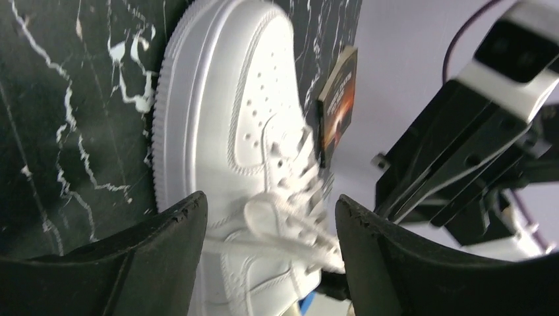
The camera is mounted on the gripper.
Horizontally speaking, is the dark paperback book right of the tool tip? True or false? True
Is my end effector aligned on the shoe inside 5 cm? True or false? True
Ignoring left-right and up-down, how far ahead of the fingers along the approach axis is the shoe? 3 cm
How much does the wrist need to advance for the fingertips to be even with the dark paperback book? 35 cm
